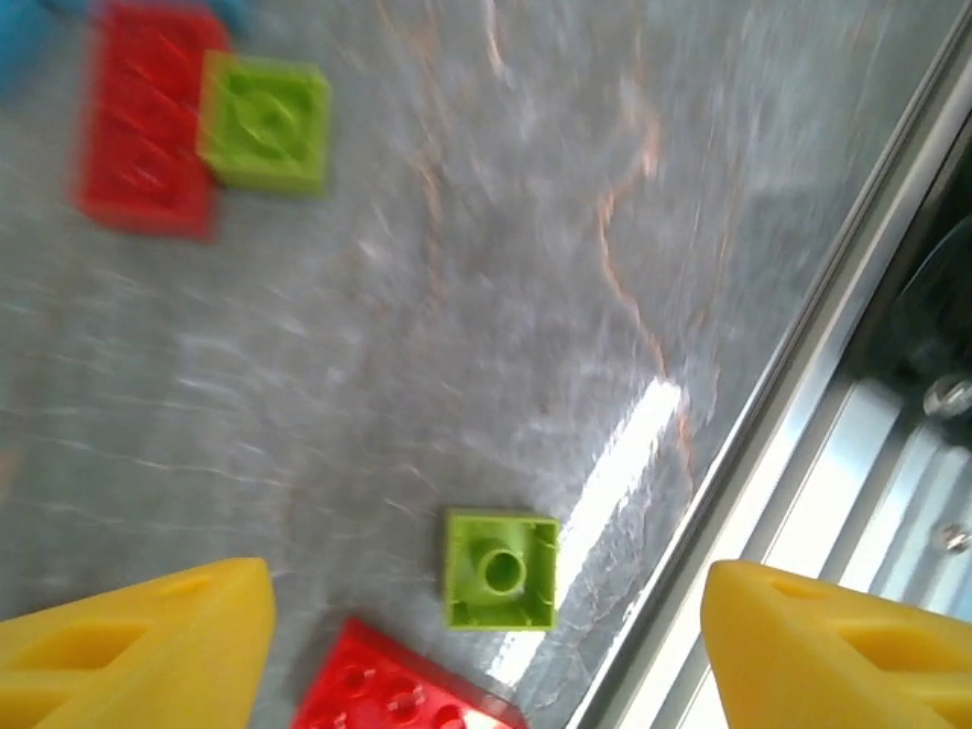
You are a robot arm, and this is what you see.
Prompt: If the frame were rotated by one half-turn, where would the upturned lime brick @ [501, 568] sit relative to the metal rail @ [820, 410], right or left?
Response: right

Prompt: A box must be placed so both the upturned lime brick @ [501, 568] and the metal rail @ [820, 410] are to its left in the image. Which one should it sit just beside, the upturned lime brick @ [501, 568] or the metal rail @ [820, 410]?
Response: the metal rail

